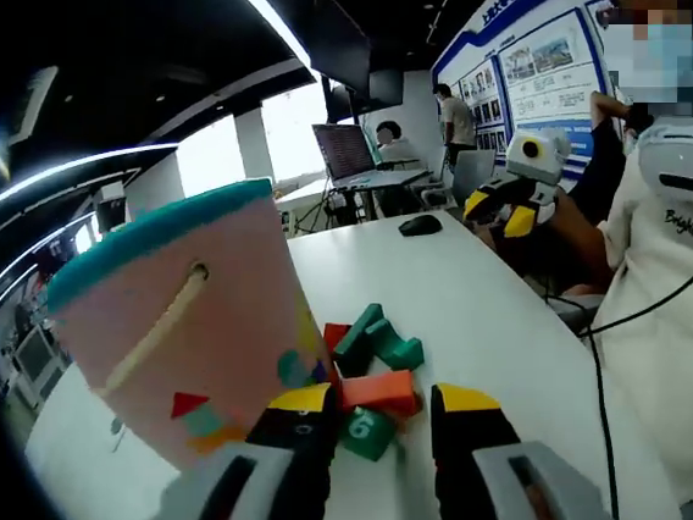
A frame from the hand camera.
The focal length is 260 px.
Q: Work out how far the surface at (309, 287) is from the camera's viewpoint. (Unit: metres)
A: 0.455 metres.
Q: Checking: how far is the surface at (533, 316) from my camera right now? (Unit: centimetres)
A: 23.6 centimetres.
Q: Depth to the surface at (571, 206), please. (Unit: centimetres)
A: 27.5 centimetres.
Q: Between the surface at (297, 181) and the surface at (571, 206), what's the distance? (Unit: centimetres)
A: 460.2 centimetres.
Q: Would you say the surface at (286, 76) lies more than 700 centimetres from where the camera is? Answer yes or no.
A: No.
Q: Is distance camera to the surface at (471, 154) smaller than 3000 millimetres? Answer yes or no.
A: Yes.
